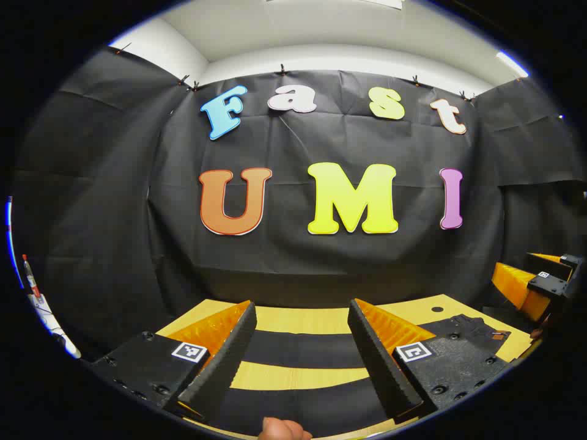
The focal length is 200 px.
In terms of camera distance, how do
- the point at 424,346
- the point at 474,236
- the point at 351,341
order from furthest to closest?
the point at 474,236 → the point at 351,341 → the point at 424,346

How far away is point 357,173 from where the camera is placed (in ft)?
2.312

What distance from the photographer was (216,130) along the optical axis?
2.500 feet

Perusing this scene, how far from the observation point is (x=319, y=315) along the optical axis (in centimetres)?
64.1

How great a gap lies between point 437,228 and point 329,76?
3.306 ft

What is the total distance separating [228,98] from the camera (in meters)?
0.776

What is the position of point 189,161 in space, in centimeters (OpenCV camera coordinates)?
(-46.9, -30.0, 75.6)

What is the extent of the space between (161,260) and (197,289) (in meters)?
0.225

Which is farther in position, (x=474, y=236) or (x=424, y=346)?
(x=474, y=236)

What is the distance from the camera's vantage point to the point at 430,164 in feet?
2.145

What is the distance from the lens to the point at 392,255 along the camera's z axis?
670mm

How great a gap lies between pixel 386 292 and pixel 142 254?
1.027 meters

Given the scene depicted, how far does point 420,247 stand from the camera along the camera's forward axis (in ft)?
2.172

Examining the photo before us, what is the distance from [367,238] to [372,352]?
0.651 metres

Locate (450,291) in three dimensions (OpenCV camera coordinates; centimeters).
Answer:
(74.2, 38.7, 65.2)

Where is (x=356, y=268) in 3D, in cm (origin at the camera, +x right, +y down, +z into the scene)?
(23.5, 20.8, 68.9)

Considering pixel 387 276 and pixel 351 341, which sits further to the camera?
pixel 387 276

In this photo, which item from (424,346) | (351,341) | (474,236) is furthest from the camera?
(474,236)

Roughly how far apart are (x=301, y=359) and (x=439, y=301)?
667 millimetres

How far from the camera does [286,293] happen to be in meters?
0.714

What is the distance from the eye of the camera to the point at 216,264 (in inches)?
28.57

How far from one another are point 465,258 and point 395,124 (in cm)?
78.2
